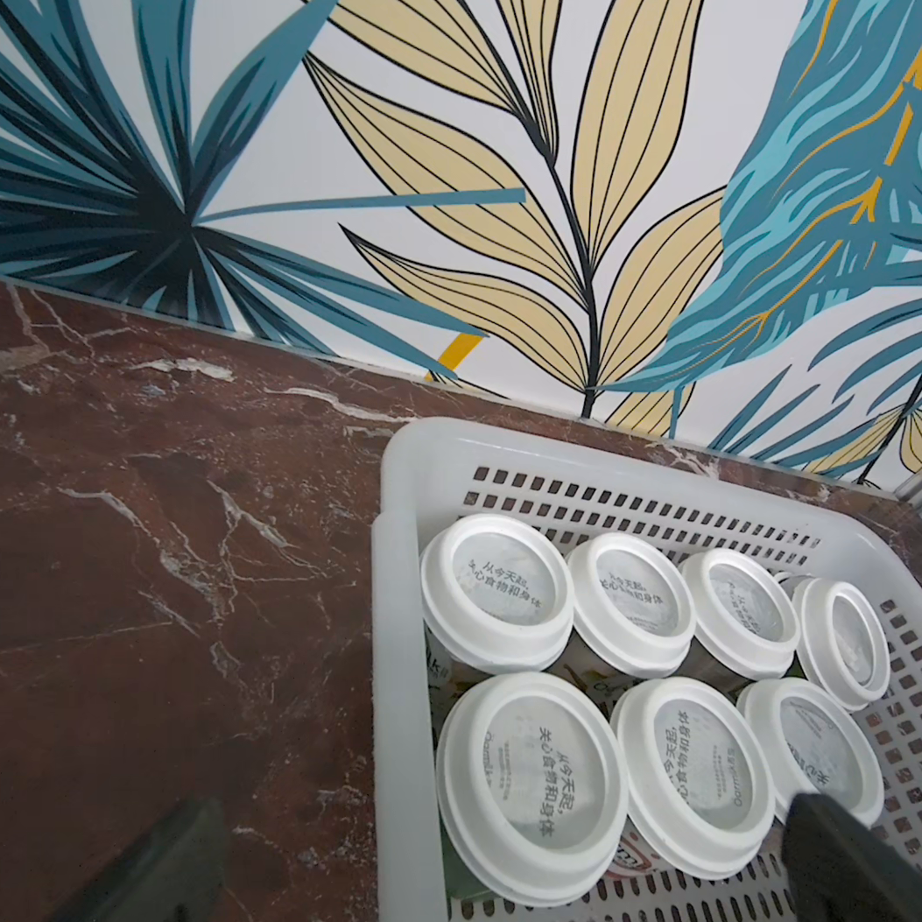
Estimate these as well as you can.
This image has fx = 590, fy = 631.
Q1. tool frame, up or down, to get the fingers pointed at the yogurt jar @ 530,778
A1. Down.

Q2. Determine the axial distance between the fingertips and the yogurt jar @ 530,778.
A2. 8.2 centimetres.

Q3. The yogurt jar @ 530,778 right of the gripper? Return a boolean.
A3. True

